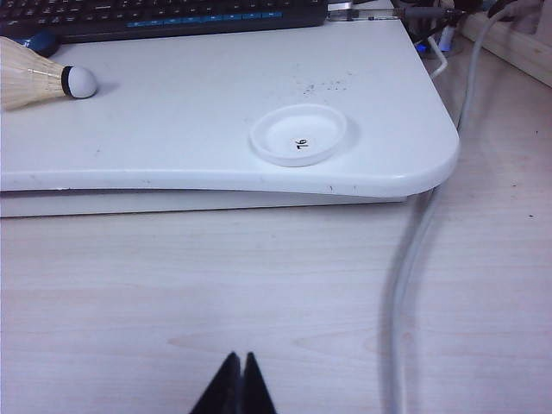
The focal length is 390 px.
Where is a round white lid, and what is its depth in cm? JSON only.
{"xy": [298, 134], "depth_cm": 27.9}
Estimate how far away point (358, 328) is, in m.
0.235
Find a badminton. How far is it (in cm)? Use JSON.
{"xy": [44, 82], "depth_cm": 33.8}
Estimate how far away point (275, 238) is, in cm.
29.2
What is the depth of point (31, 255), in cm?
30.2
